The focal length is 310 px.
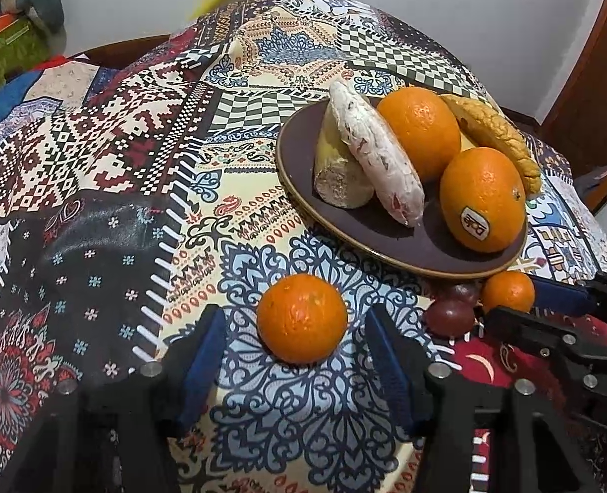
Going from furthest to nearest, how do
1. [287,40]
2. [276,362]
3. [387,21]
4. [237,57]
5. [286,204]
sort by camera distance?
[387,21] → [287,40] → [237,57] → [286,204] → [276,362]

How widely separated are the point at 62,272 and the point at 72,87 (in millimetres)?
746

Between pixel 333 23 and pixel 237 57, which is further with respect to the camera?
pixel 333 23

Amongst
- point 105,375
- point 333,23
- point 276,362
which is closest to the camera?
point 105,375

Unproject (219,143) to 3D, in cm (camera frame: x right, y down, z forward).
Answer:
(-6.0, -7.3, 20.4)

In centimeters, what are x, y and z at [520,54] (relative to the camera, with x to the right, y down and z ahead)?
(134.7, -115.4, 123.1)

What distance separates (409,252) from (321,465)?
0.116 m

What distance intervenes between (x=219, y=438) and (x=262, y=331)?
4.7cm

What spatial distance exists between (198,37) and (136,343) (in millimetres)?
496

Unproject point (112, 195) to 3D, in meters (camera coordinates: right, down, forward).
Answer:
(-0.108, -0.028, 0.146)

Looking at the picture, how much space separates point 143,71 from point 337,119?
0.220 metres

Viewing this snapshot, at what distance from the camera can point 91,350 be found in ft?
0.319

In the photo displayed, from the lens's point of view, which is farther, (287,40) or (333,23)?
(333,23)

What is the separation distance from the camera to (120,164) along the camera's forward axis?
0.531ft

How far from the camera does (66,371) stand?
0.292ft

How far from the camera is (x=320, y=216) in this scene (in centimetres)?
15.6

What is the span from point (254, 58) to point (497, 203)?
1.122ft

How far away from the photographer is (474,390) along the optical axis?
0.067 meters

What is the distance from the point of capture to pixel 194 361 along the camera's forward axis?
8.2 cm

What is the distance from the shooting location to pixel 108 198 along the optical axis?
0.473ft

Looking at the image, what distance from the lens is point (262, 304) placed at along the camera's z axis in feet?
0.388

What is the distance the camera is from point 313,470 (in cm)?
9.1

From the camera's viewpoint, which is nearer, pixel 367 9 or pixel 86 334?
pixel 86 334
